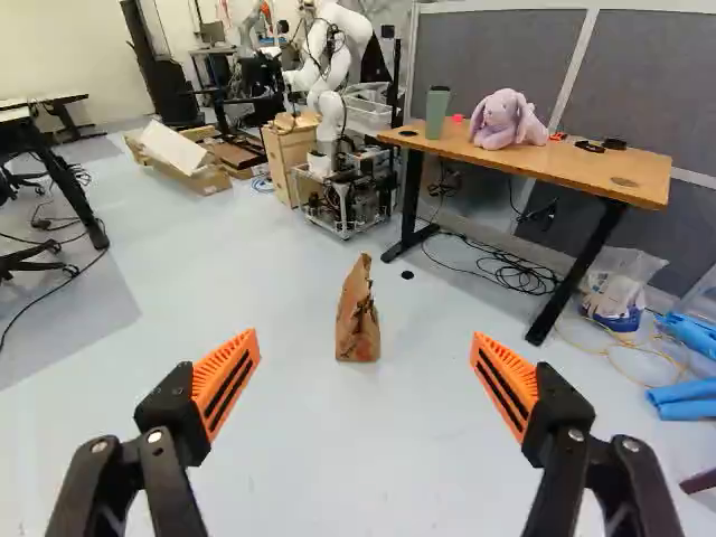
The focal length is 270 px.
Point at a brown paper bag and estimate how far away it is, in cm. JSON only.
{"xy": [358, 318], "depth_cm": 97.2}
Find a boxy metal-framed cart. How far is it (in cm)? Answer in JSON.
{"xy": [341, 201], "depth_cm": 155.0}
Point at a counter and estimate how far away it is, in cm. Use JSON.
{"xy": [559, 175], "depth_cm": 82.8}
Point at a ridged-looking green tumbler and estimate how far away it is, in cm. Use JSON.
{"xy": [436, 112], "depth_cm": 109.3}
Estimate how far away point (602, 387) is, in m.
1.02
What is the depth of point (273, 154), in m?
1.96
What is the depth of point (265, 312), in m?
1.32
